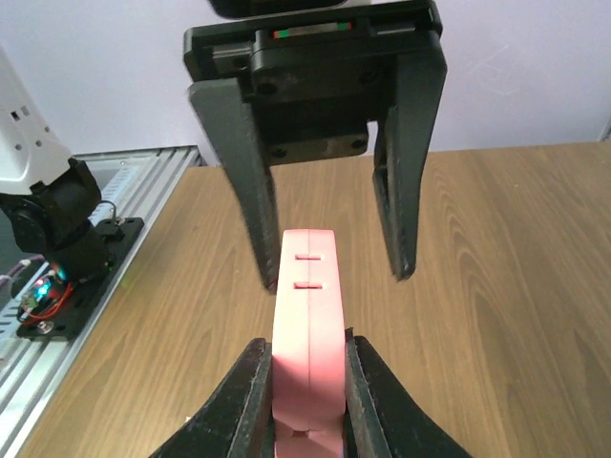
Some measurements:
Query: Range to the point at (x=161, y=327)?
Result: 39.6 centimetres
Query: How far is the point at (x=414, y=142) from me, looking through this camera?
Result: 13.2 centimetres
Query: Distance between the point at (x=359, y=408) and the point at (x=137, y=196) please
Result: 61.0 centimetres
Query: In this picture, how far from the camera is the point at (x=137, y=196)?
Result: 60.2 centimetres
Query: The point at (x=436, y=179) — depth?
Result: 54.1 centimetres
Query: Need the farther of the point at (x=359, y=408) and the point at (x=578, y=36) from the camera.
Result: the point at (x=578, y=36)
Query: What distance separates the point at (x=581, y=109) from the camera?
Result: 59.3 centimetres
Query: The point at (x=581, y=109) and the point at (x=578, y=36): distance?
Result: 11.9 centimetres
